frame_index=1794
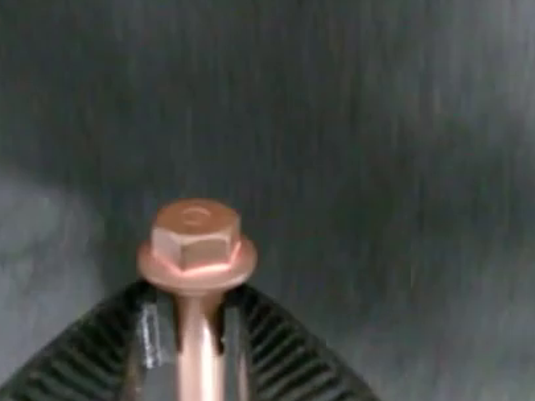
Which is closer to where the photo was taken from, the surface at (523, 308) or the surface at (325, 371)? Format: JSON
{"result": "surface at (325, 371)"}
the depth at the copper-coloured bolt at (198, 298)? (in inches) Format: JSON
{"result_in": 4.6}
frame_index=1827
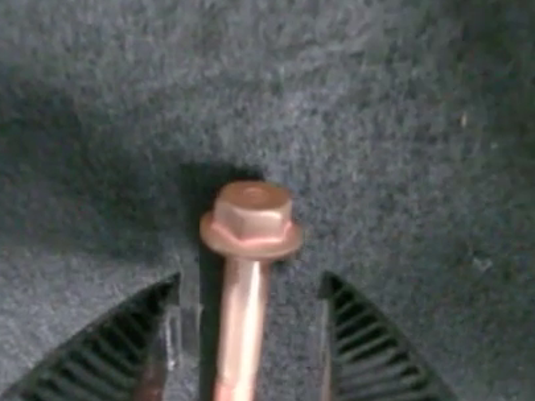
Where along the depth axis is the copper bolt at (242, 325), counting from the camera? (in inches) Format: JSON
{"result_in": 5.1}
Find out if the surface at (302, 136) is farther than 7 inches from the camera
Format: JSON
{"result": false}
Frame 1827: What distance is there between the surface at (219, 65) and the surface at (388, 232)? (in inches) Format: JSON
{"result_in": 2.0}
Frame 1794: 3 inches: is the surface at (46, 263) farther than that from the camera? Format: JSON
{"result": true}
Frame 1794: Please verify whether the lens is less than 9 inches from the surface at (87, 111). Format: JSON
{"result": true}
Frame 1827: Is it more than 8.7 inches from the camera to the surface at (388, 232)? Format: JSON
{"result": false}
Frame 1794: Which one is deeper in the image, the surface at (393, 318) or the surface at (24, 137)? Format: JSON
{"result": "surface at (393, 318)"}
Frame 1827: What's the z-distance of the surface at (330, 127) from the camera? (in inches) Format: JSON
{"result_in": 4.8}
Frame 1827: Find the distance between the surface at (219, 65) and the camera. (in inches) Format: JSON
{"result_in": 4.6}
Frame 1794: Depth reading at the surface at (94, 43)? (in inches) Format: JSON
{"result_in": 4.7}
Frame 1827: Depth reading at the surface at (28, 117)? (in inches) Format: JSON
{"result_in": 4.7}
